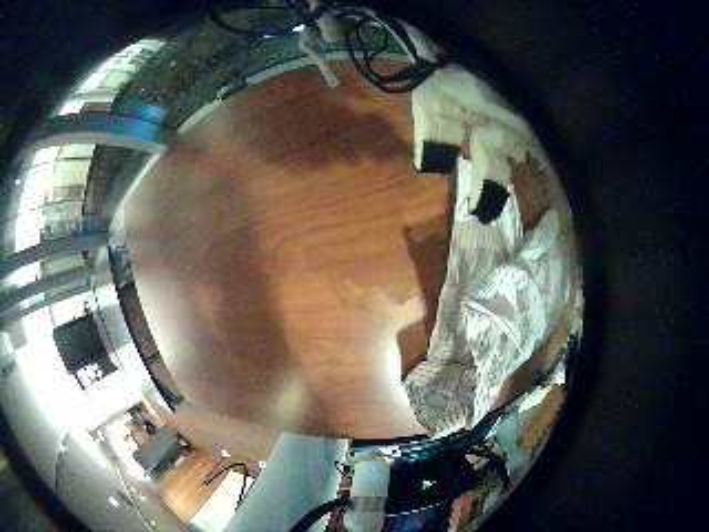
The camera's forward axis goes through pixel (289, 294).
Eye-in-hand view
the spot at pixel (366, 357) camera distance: 18.1cm.
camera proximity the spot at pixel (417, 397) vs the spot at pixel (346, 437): The spot at pixel (417, 397).
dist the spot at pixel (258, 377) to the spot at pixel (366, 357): 17.2cm.
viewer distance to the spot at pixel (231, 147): 16.8cm.
